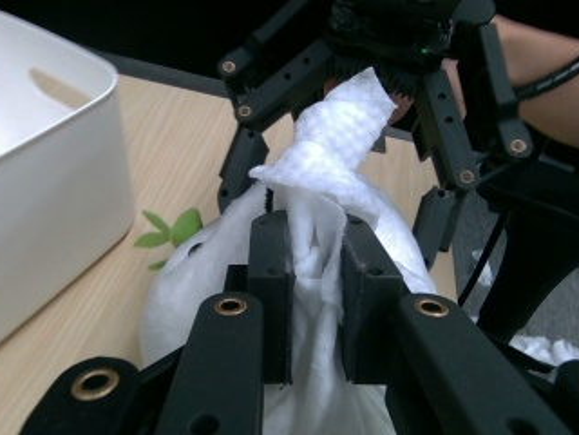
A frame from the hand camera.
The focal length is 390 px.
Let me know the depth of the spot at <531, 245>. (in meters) 0.467
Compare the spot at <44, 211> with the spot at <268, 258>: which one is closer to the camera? spot at <268, 258>
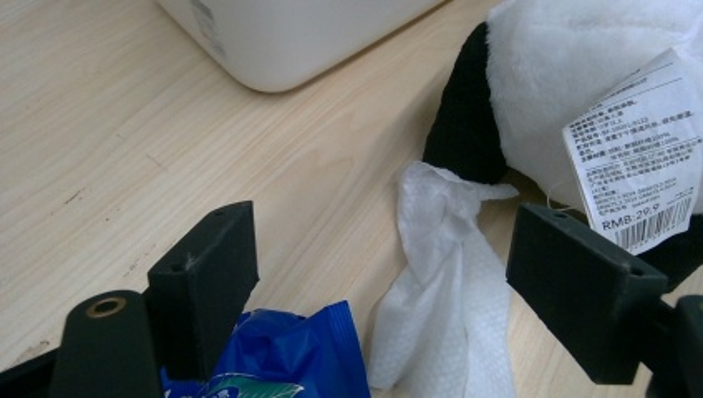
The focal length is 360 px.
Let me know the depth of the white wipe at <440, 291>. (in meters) 0.174
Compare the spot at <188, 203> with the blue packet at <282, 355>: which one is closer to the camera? blue packet at <282, 355>
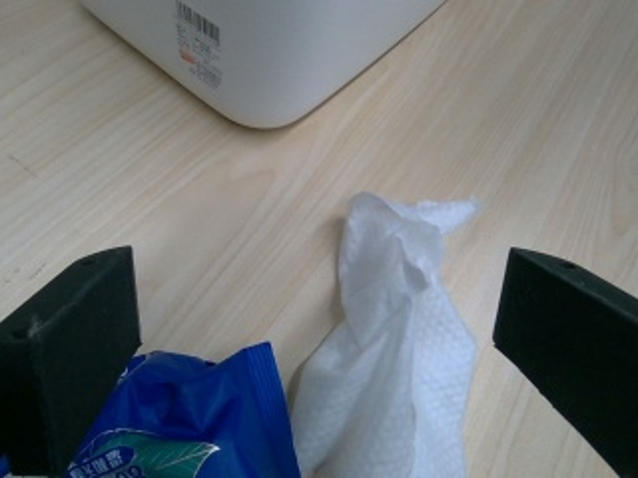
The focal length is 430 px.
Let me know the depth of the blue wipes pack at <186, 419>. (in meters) 0.111
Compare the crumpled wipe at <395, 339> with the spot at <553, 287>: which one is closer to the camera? spot at <553, 287>
